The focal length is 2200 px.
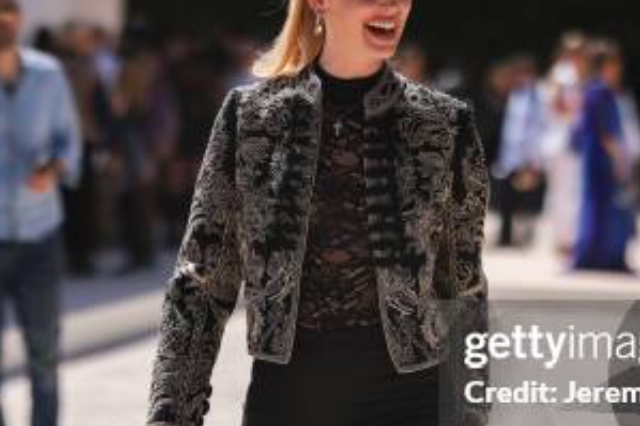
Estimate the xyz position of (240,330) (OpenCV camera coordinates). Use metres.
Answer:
(-0.52, 0.78, 14.55)

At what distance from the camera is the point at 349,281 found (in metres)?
4.41

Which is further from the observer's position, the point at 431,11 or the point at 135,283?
the point at 431,11

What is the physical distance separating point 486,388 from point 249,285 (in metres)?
0.55

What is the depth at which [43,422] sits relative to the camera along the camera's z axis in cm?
875

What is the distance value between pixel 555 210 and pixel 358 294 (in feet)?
50.8

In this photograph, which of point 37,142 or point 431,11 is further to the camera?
point 431,11

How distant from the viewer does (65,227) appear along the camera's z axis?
17641 mm

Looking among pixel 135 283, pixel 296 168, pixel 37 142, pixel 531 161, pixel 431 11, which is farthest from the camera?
pixel 431 11

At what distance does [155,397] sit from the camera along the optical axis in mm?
4472

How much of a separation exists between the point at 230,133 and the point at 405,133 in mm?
366

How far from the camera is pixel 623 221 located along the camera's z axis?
18108 mm

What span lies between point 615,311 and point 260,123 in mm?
994

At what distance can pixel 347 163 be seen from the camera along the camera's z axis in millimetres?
4481

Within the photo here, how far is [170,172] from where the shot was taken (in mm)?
18877

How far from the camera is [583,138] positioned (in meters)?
17.8

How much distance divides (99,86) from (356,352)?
12.8 meters

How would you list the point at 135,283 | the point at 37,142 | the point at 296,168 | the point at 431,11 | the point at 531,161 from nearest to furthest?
the point at 296,168
the point at 37,142
the point at 135,283
the point at 531,161
the point at 431,11

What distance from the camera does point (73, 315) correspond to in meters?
14.1

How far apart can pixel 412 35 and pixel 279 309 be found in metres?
32.0

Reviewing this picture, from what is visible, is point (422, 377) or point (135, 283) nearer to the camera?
point (422, 377)

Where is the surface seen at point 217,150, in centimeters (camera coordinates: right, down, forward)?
(-21, -13, 456)

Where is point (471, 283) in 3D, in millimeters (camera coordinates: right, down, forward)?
(320, 149, 4644)
